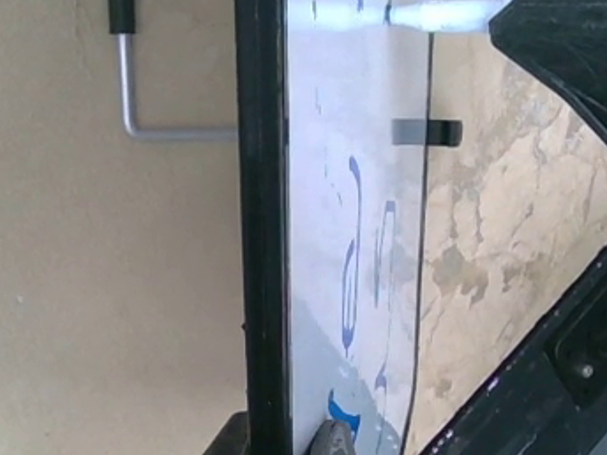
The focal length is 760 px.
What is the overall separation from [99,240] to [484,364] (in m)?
0.261

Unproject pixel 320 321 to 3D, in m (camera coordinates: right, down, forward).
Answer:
(0.003, 0.016, 0.128)

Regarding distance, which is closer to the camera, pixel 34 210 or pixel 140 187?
pixel 34 210

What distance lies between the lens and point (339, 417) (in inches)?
5.90

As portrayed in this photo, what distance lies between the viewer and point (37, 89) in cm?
30.4

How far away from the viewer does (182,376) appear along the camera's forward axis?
0.360 meters

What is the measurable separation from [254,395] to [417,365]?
1.133 ft

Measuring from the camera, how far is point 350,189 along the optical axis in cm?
15.9

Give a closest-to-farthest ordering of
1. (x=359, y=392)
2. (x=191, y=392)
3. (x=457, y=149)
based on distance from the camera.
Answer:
1. (x=359, y=392)
2. (x=191, y=392)
3. (x=457, y=149)

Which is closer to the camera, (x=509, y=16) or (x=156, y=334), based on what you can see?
(x=509, y=16)

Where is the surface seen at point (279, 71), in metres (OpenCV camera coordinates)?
(-0.003, -0.019, 0.098)

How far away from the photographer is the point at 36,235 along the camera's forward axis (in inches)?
12.34

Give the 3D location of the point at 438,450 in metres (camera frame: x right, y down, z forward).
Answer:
(0.085, 0.140, 0.462)

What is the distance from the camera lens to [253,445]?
0.354ft

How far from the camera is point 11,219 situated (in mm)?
307

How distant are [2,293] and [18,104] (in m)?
0.075

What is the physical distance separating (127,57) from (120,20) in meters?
0.014

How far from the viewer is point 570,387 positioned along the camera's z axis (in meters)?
0.512

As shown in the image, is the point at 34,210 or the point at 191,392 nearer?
the point at 34,210

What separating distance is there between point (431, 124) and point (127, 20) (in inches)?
6.47

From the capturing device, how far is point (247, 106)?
9.9 centimetres

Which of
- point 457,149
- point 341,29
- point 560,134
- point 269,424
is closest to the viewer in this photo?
point 269,424

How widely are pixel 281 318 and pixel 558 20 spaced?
119 mm
